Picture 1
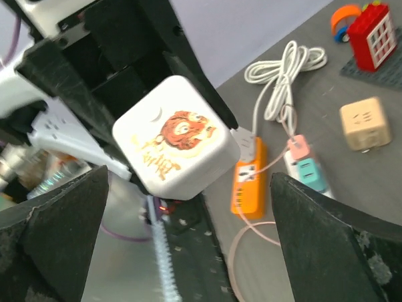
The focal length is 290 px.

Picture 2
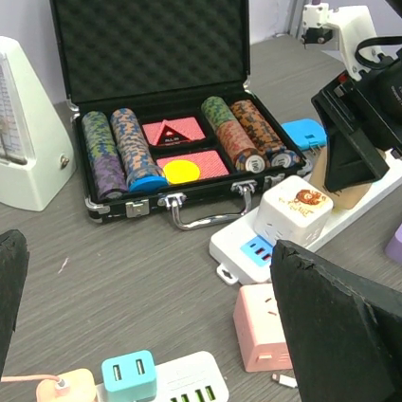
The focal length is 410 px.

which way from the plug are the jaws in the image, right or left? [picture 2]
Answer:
right
